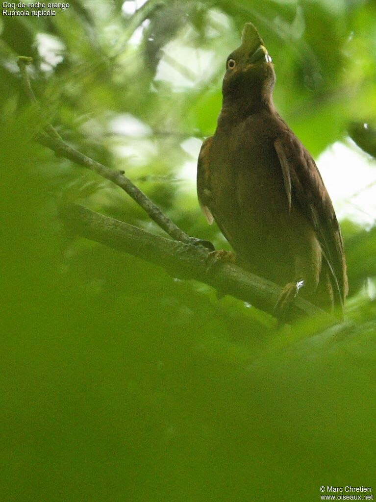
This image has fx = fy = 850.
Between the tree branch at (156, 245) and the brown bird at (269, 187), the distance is 18.3 cm.
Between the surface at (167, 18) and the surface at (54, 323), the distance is 54.4 cm.
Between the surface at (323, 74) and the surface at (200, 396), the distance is 58.7 cm.
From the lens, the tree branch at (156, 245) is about 63.8 cm away.
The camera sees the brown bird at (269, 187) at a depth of 78.2 cm.
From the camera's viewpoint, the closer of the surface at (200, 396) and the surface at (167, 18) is the surface at (200, 396).
